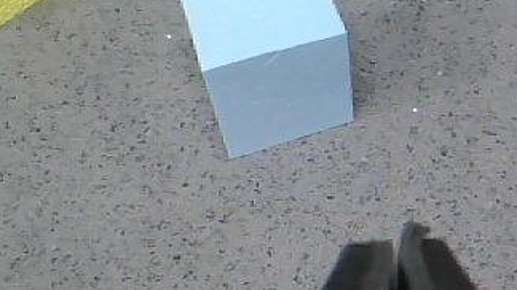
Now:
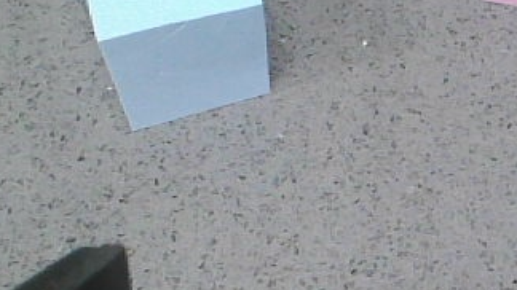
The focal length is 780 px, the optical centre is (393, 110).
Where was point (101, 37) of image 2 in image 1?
[205, 68]
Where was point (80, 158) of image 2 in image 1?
[184, 184]
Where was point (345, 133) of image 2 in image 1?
[424, 154]
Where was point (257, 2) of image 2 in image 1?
[342, 31]
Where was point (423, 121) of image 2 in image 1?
[499, 142]
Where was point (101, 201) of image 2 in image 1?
[203, 222]
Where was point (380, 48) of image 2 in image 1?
[455, 77]
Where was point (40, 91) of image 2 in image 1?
[148, 127]
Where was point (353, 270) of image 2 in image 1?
hidden
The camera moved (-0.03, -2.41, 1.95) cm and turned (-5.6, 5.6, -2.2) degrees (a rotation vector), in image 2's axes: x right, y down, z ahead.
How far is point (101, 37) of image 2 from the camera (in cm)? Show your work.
Match in image 1: (205, 68)
Lens distortion: small
Corrected for the turn = (205, 68) rotated by (5.6, -5.6, 2.2) degrees = (123, -21)
Disparity in y = -21 − 37 = -58 px
Pixels from centre = -21 − 110 = -131 px
Depth = (focal length × move down − pixels from centre × move ahead) / disparity = (780 × (-2.41) − (-131) × 1.95) / (-58) = (-1879.8 − (-255.45)) / (-58) = -1624.35 / (-58) = 28.0 cm
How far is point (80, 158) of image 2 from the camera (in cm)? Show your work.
Match in image 1: (184, 184)
Lens distortion: small
Corrected for the turn = (184, 184) rotated by (5.6, -5.6, 2.2) degrees = (100, 99)
Disparity in y = 99 − 158 = -59 px
Pixels from centre = 99 − 110 = -11 px
Depth = (focal length × move down − pixels from centre × move ahead) / disparity = (780 × (-2.41) − (-11) × 1.95) / (-59) = (-1879.8 − (-21.45)) / (-59) = -1858.35 / (-59) = 31.5 cm
